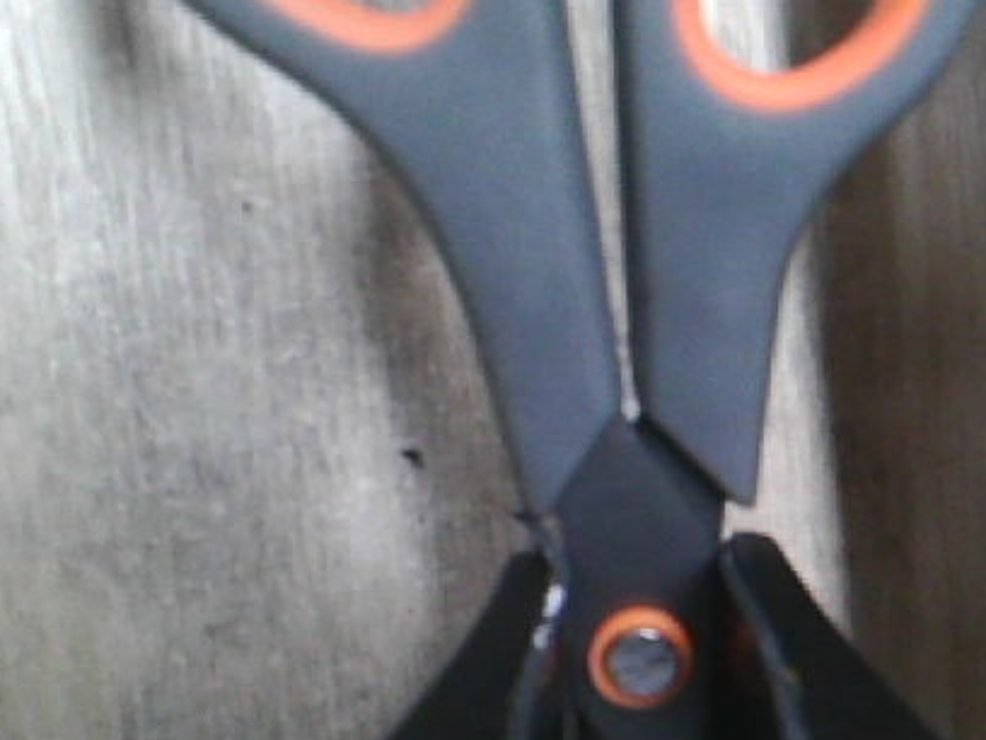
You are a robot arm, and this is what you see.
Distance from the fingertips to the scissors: 0.01 m.
